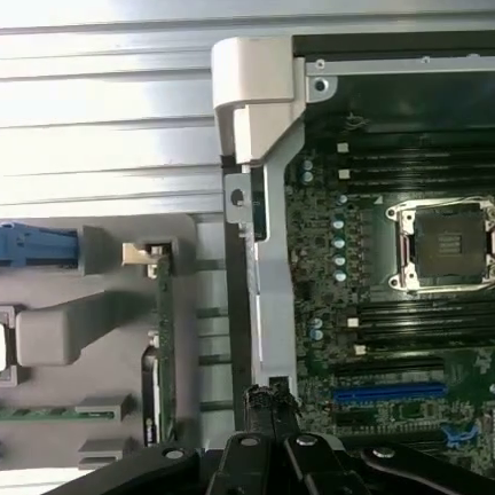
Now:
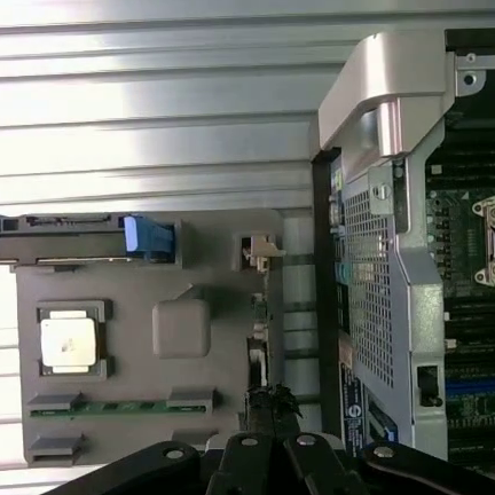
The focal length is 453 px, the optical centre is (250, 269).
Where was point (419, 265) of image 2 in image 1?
[272, 274]
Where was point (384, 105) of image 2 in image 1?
[236, 112]
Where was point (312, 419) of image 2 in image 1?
[227, 426]
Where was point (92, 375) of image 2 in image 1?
[2, 380]
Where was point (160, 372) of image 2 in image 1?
[74, 378]
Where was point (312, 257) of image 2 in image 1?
[224, 262]
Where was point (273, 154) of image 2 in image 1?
[187, 158]
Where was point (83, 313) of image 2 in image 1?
out of view
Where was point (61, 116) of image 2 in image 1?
out of view
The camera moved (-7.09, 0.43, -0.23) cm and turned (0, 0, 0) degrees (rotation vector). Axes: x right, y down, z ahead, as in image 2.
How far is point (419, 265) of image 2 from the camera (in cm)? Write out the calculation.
Match in image 1: (272, 274)
Lens distortion: small
With the camera's turn undone = (272, 274) rotated by (0, 0, 0) degrees = (272, 274)
Shift in x = 272 − 419 = -147 px
Pixels from centre = 272 − 250 = 22 px
Depth = (focal length × move right − pixels from centre × move ahead) / shift = (453 × (-7.09) − 22 × (-0.23)) / (-147) = (-3211.77 − (-5.06)) / (-147) = -3206.71 / (-147) = 21.8 cm
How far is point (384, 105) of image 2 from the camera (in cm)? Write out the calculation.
Match in image 1: (236, 112)
Lens distortion: small
With the camera's turn undone = (236, 112) rotated by (0, 0, 0) degrees = (236, 112)
Shift in x = 236 − 384 = -148 px
Pixels from centre = 236 − 250 = -14 px
Depth = (focal length × move right − pixels from centre × move ahead) / shift = (453 × (-7.09) − (-14) × (-0.23)) / (-148) = (-3211.77 − 3.22) / (-148) = -3214.99 / (-148) = 21.7 cm
